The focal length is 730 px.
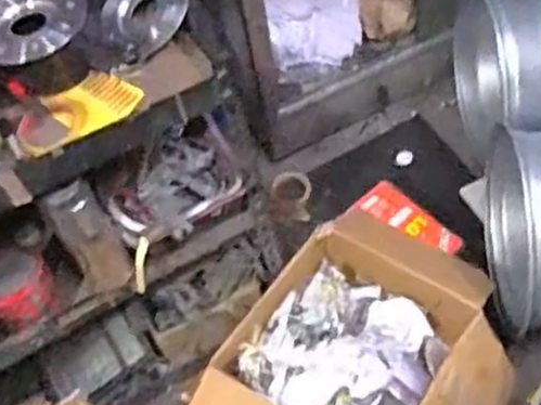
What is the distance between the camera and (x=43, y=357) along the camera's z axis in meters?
1.449

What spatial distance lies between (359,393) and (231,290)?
0.375 meters

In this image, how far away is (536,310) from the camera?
124.7 centimetres

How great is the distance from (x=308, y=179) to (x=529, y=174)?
646mm

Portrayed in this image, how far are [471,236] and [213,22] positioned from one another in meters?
0.831

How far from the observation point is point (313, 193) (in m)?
1.766

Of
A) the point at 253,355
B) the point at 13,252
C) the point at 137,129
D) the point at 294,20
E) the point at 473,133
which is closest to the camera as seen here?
the point at 137,129

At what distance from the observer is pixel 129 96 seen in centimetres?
105.4

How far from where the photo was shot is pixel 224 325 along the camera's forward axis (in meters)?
1.489

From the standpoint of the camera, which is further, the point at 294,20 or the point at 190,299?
the point at 294,20

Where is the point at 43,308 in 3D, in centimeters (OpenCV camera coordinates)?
(-34.8, 16.2, 117.2)

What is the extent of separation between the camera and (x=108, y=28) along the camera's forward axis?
3.693 feet

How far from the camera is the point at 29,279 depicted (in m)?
1.144

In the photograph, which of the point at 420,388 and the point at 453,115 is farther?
the point at 453,115

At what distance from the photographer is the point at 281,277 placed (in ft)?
4.629

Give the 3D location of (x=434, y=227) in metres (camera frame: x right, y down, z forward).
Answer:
(0.346, 0.054, 1.528)

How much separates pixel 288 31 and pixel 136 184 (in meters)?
0.630

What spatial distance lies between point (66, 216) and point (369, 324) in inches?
25.44

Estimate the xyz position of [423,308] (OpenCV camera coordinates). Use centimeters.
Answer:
(30.0, 20.7, 142.4)

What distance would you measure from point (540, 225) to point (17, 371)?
0.995 metres

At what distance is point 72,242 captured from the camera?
111.4 centimetres

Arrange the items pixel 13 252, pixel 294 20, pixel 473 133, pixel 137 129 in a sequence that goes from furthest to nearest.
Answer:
1. pixel 473 133
2. pixel 294 20
3. pixel 13 252
4. pixel 137 129
